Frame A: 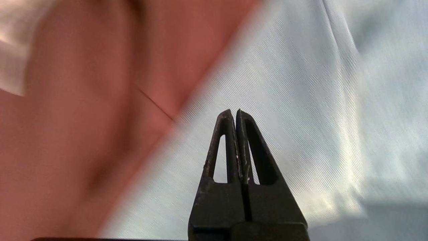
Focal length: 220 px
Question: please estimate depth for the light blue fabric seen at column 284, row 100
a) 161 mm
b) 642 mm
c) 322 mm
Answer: a

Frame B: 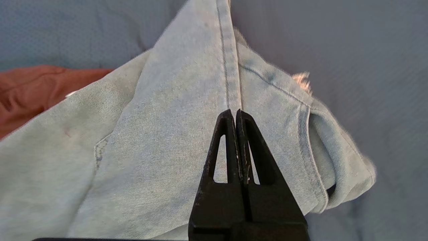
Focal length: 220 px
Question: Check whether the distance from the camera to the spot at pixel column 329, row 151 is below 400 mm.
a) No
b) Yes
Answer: b

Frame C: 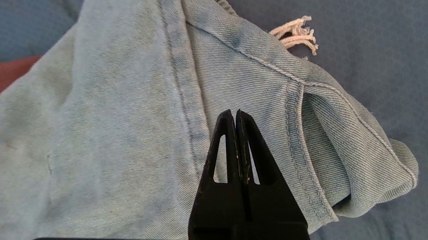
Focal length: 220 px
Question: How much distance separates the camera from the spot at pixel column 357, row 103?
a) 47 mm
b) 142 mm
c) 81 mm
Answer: b

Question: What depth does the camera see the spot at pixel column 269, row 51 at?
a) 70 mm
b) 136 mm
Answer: b

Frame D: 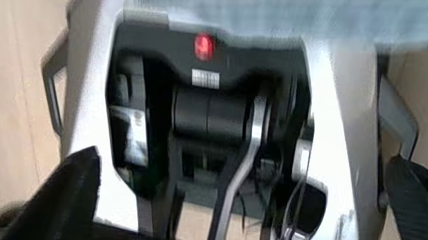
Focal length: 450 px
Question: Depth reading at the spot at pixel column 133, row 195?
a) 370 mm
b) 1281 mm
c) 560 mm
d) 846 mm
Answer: d

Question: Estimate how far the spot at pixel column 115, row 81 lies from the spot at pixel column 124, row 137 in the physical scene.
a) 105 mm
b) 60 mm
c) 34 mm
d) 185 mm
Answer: a

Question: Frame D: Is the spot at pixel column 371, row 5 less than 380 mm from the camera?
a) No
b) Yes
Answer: b

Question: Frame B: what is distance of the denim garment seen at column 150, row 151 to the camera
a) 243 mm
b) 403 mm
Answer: a

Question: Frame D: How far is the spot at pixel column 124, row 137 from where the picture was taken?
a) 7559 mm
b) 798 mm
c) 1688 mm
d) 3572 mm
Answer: b

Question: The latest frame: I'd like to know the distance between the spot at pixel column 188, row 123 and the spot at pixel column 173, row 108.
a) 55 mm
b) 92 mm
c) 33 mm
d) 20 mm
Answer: c

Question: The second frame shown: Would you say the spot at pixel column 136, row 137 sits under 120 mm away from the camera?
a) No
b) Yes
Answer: a

